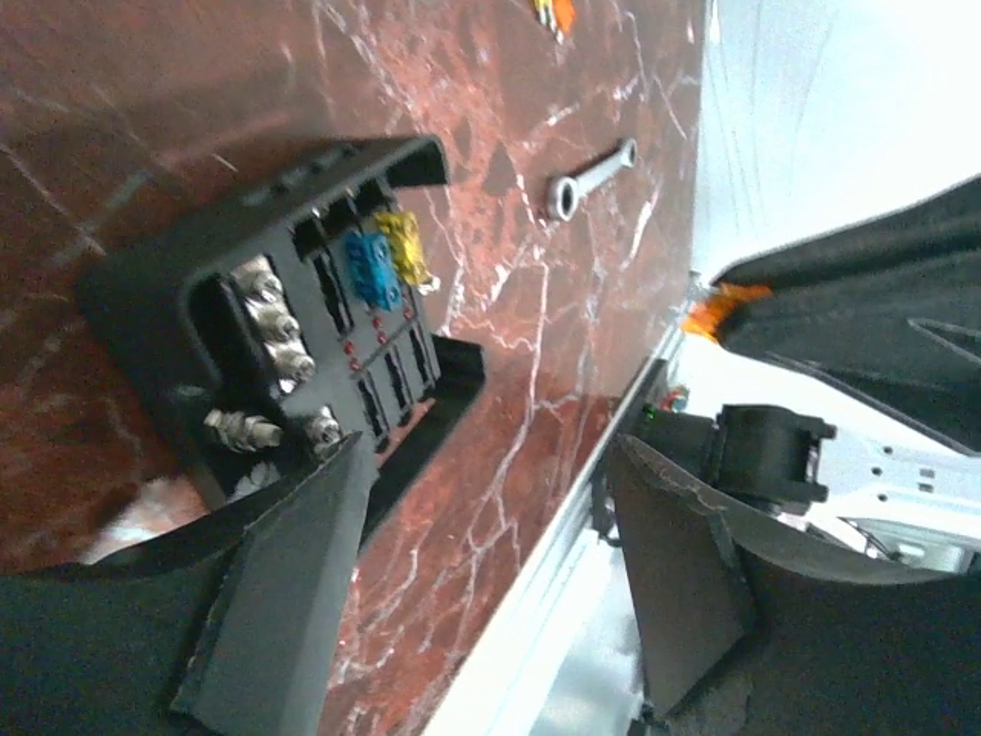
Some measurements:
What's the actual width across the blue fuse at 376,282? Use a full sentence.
The span of the blue fuse at 376,282 from edge to edge is 0.4 inches.
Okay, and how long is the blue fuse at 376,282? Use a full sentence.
The object referred to as the blue fuse at 376,282 is roughly 0.7 inches long.
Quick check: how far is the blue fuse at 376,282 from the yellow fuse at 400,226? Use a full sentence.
The Euclidean distance from the blue fuse at 376,282 to the yellow fuse at 400,226 measures 0.6 inches.
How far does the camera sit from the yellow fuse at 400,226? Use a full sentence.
Seen from the camera, the yellow fuse at 400,226 lies at a depth of 5.9 inches.
